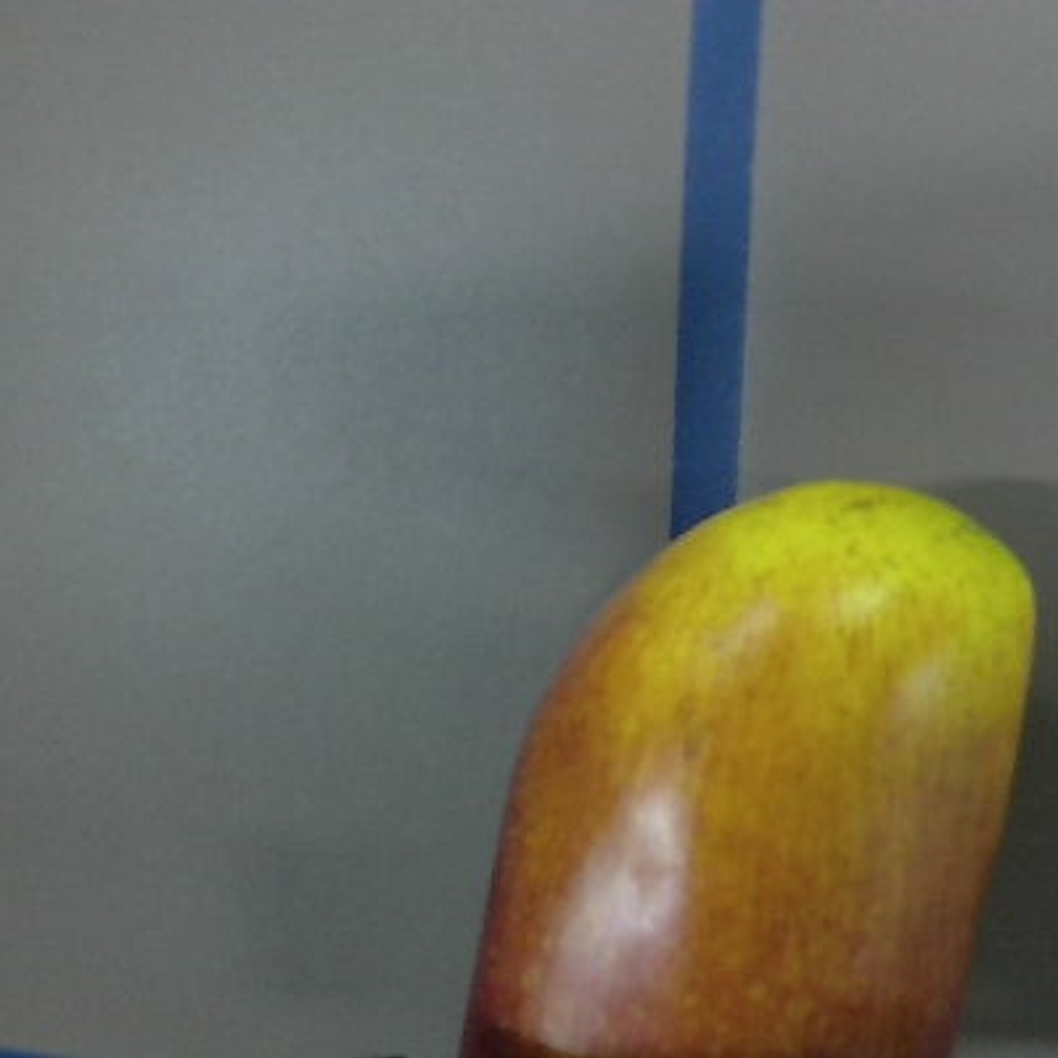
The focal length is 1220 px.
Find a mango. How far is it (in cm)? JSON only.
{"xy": [755, 900], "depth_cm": 13.2}
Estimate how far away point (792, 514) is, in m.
0.139
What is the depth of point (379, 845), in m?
0.199
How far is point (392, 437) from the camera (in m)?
0.186
